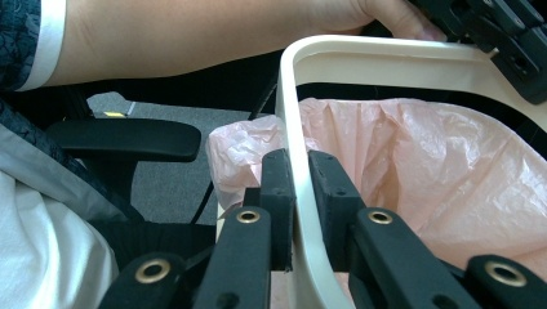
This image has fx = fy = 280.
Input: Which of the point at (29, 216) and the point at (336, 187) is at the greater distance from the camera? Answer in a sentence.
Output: From the camera's viewpoint, the farther of the point at (29, 216) and the point at (336, 187) is the point at (29, 216).
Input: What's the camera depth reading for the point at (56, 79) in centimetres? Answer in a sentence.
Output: The photo places the point at (56, 79) at a depth of 30.1 cm.
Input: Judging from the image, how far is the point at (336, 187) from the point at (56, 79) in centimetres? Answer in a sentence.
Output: distance from the point at (336, 187) to the point at (56, 79) is roughly 34.9 cm
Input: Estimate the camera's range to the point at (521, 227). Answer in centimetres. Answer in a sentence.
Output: Seen from the camera, the point at (521, 227) lies at a depth of 17.4 cm.
